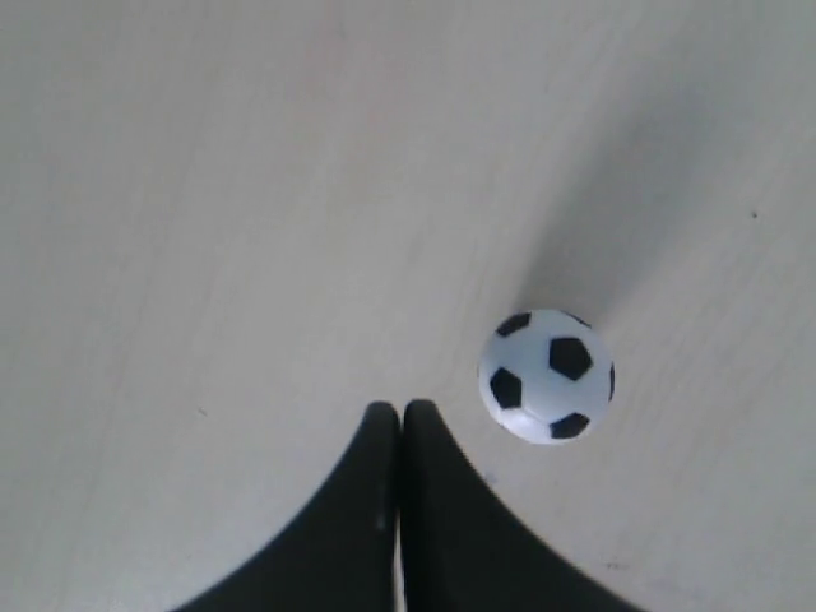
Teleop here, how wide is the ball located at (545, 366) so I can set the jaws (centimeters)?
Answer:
Around 3.3 cm, I'd say.
